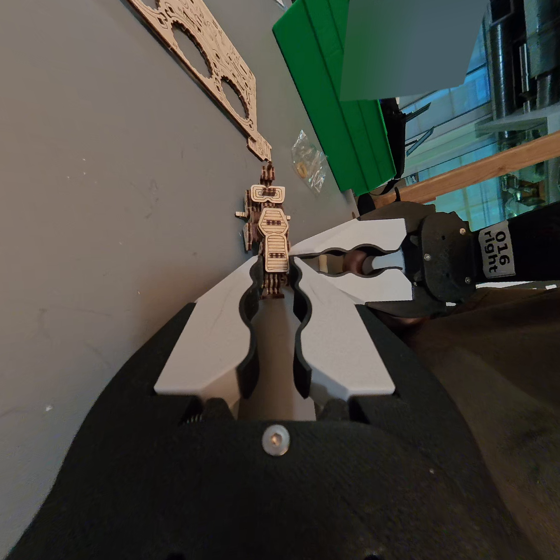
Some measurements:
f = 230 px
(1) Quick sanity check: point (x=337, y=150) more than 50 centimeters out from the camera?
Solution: No.
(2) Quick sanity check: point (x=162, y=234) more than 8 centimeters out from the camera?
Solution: Yes.
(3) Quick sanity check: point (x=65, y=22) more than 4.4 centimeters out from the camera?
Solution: Yes.
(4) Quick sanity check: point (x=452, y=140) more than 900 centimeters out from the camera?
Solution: No.
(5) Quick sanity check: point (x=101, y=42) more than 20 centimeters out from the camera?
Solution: No.
